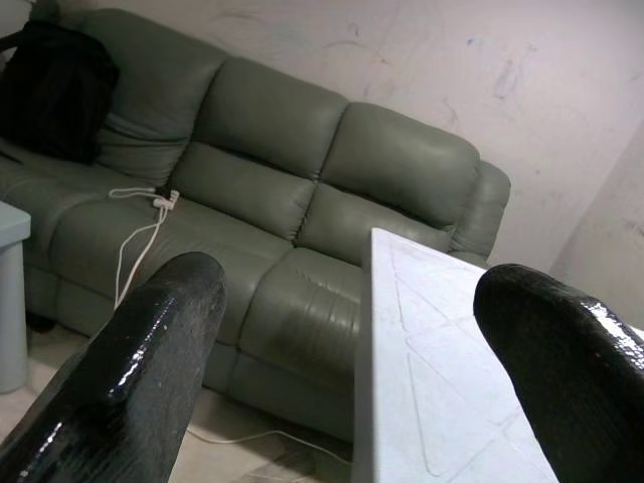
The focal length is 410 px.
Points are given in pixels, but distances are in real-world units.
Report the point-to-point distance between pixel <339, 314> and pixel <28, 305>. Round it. 29 inches
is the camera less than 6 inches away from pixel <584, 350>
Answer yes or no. Yes
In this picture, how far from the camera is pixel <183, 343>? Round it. 3 inches
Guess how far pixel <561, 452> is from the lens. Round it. 3 inches
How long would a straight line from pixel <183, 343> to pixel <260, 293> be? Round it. 33 inches
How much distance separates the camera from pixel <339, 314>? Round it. 36 inches
